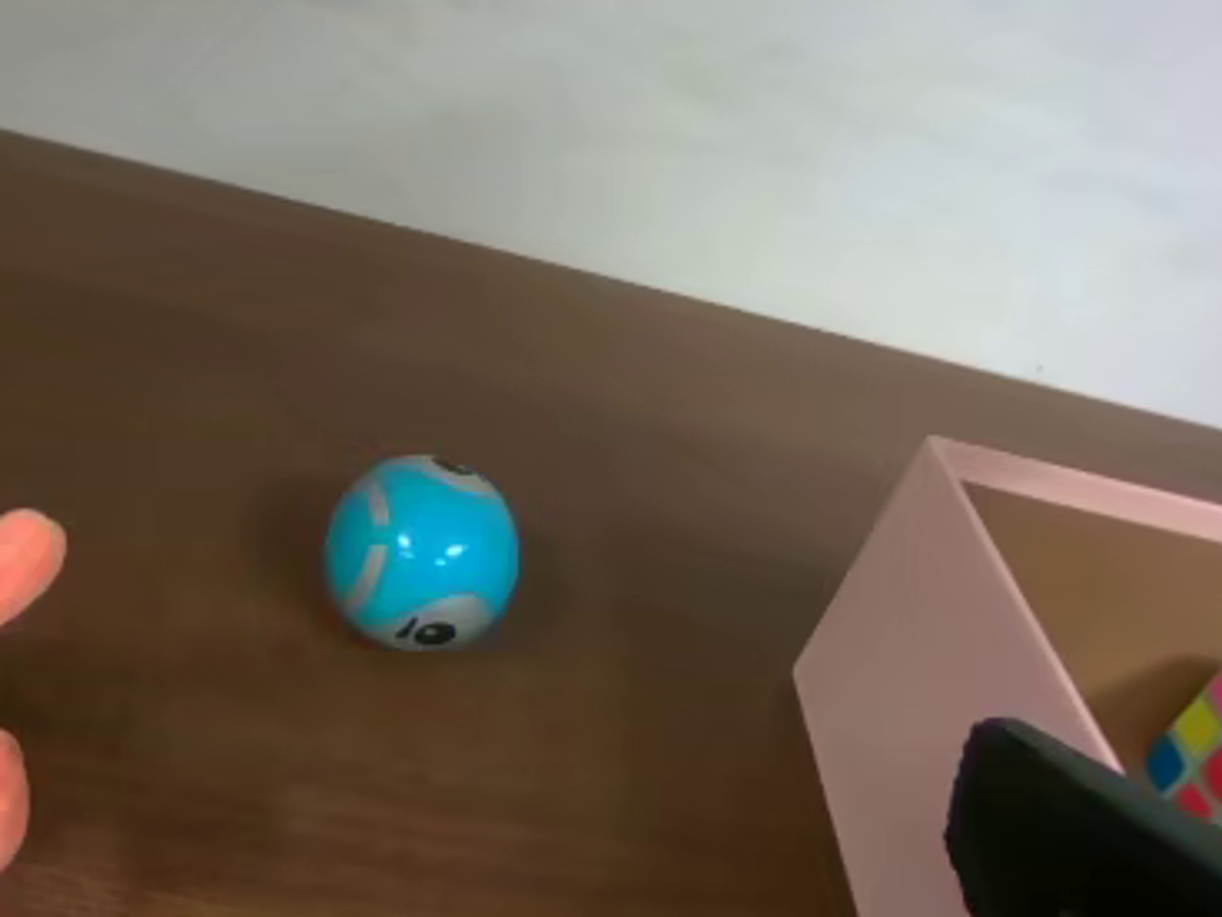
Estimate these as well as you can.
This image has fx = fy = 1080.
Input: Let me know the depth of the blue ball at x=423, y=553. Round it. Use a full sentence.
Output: The camera sees the blue ball at x=423, y=553 at a depth of 31 centimetres.
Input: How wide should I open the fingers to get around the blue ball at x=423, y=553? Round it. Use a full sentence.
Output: In reality, the blue ball at x=423, y=553 is 6 centimetres wide.
